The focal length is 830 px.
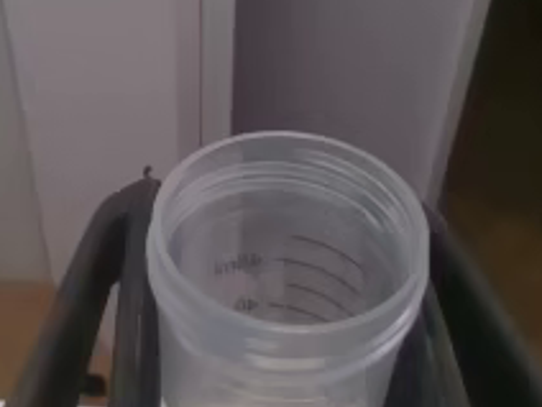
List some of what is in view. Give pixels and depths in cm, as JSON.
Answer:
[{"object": "white tube", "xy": [285, 372], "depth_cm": 9.5}]

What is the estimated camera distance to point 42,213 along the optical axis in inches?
51.07

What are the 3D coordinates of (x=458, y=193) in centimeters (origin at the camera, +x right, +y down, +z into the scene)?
(35.2, -1.7, 162.0)

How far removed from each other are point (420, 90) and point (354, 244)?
2.886 feet

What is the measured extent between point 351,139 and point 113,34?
352 mm

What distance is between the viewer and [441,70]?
94.1cm

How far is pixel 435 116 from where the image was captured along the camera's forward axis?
0.978 m

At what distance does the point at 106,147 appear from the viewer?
103.6cm

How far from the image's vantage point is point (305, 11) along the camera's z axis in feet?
3.374

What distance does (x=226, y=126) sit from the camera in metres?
0.866

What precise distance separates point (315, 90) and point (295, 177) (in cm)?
97.8

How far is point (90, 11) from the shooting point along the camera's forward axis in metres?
0.903

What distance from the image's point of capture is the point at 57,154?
116.7cm

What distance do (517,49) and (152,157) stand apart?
1.264 metres

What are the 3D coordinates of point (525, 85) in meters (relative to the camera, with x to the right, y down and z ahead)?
(0.547, -0.253, 1.876)
